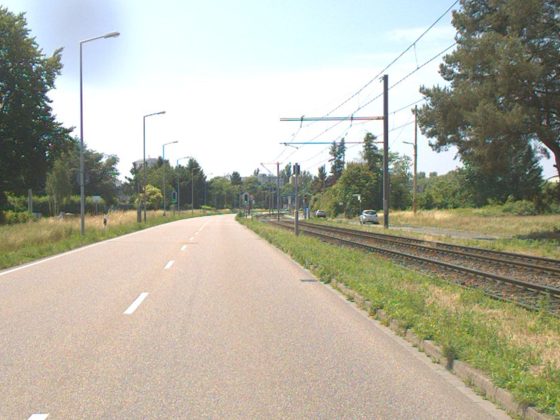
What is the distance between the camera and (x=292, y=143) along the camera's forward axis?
2369 inches

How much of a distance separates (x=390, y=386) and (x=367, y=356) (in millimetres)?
1436

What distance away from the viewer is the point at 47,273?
1871 cm

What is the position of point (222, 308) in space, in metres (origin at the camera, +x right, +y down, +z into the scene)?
(-0.83, 1.37, 12.58)

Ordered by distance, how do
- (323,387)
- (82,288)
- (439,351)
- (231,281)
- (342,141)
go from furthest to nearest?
(342,141) > (231,281) > (82,288) > (439,351) > (323,387)

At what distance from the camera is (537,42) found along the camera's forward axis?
49958 millimetres

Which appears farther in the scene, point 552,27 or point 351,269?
point 552,27

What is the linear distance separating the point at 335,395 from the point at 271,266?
1404 cm

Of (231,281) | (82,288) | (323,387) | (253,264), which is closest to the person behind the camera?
(323,387)

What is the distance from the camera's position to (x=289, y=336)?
9.98 metres

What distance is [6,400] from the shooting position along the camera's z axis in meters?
6.48

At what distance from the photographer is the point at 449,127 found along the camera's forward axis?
46621 millimetres

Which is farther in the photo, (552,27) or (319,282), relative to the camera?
(552,27)

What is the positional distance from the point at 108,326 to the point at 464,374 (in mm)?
4599

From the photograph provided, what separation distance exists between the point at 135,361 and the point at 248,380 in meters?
1.32

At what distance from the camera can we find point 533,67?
4297cm

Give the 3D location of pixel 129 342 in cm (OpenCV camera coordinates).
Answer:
(-164, 138, 939)

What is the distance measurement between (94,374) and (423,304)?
504 centimetres

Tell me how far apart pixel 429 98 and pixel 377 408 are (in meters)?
41.7

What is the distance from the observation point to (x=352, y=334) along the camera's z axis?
1015 cm

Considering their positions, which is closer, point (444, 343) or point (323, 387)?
point (323, 387)

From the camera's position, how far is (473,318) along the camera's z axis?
923cm

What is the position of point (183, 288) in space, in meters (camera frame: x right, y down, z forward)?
(-1.73, 1.34, 15.53)
